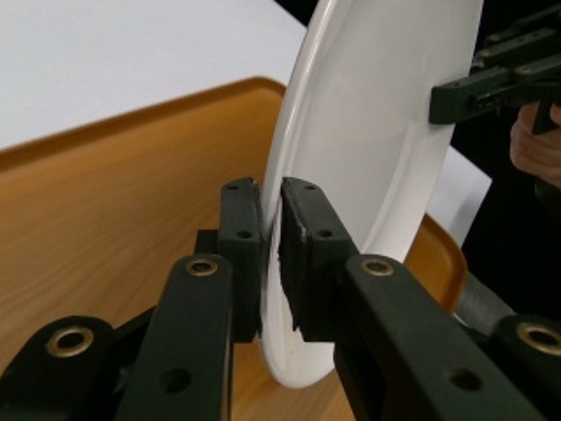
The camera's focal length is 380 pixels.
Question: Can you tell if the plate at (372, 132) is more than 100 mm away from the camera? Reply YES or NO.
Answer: YES

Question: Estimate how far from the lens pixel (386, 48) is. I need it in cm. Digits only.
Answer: 17.3

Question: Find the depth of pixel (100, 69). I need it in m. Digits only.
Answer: 0.297

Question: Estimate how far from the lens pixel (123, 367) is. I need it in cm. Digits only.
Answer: 6.1

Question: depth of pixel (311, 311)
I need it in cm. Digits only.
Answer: 8.4

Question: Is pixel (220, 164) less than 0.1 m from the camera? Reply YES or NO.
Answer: NO

